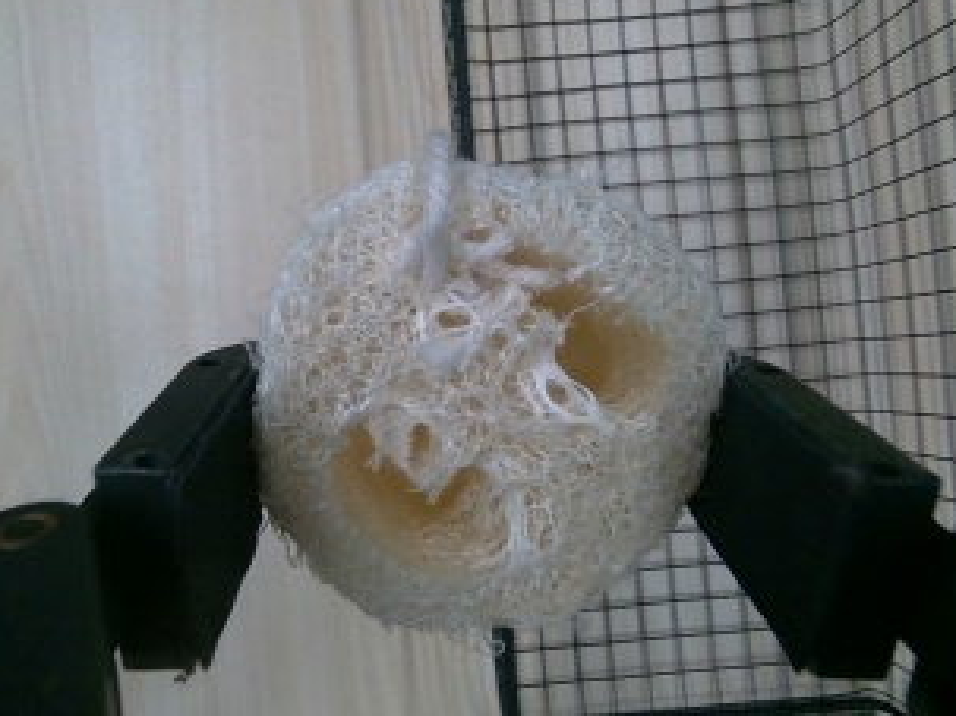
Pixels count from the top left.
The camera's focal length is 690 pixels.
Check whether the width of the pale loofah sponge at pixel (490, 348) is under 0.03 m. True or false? false
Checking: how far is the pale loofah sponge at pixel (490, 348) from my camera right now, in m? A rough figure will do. 0.07 m
